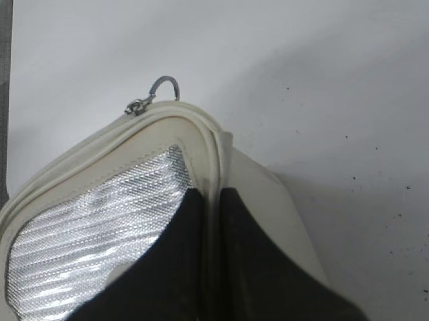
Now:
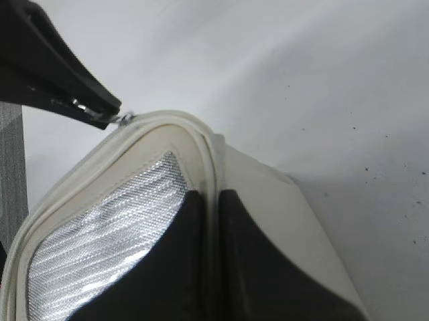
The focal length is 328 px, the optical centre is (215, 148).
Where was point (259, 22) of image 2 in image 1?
[266, 21]
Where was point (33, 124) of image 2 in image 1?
[19, 94]
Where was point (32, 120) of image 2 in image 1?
[19, 89]
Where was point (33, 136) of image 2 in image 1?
[18, 106]
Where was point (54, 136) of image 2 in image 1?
[41, 109]
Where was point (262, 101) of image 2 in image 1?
[260, 100]
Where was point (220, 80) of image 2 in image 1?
[221, 74]
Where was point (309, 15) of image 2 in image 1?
[316, 21]
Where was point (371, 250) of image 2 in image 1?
[349, 256]
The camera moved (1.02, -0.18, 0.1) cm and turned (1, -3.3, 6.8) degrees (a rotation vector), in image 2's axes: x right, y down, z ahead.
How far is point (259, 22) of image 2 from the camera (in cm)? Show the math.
Match in image 1: (266, 21)
Lens distortion: small
With the camera's turn undone = (266, 21) rotated by (-1, 3.3, -6.8) degrees = (270, 20)
Parallax in x = 270 − 259 = 11 px
Pixels from centre = 270 − 215 = 55 px
Depth = (focal length × move right − pixels from centre × move ahead) ÷ parallax = (328 × 1.02 − 55 × 0.1) ÷ 11 = (334.56 − 5.5) ÷ 11 = 329.06 ÷ 11 = 29.9 cm
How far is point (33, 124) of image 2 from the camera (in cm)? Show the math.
Match in image 1: (19, 94)
Lens distortion: small
With the camera's turn undone = (19, 94) rotated by (-1, 3.3, -6.8) degrees = (40, 123)
Parallax in x = 40 − 33 = 7 px, too small to triangulate
Estimated depth ≈ 48.5 cm
